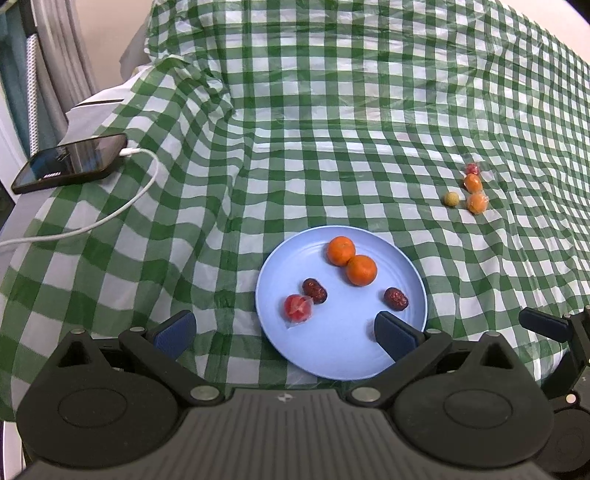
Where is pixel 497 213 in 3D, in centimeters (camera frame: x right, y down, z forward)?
(39.4, -6.2, 39.9)

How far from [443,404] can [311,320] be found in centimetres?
25.6

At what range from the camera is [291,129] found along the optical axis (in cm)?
55.3

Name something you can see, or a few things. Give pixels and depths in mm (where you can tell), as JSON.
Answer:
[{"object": "wrapped red fruit", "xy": [297, 308], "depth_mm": 283}, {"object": "light blue plate", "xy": [332, 351], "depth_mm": 279}, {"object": "white charging cable", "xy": [139, 195]}, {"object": "small red fruit", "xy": [472, 169], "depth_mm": 456}, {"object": "small yellow fruit", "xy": [452, 199], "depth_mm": 413}, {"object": "black phone", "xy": [70, 163], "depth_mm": 224}]

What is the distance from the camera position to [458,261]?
0.345 meters

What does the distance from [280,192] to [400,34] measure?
0.477m

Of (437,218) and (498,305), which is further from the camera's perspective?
(437,218)

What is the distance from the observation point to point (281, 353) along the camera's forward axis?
0.827ft

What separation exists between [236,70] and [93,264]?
1.624ft

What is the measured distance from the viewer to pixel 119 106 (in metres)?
0.312

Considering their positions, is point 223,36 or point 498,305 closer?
point 498,305

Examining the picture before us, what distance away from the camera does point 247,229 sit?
0.381m

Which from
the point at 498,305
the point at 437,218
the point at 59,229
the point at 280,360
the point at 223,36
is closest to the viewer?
the point at 59,229

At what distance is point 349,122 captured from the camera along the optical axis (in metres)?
0.554

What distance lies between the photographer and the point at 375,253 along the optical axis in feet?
1.139

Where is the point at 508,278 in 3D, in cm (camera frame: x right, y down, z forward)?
(35.0, 5.1, 32.4)

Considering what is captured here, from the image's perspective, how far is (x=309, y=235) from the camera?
0.354 m

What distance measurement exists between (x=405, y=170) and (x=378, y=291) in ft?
0.898
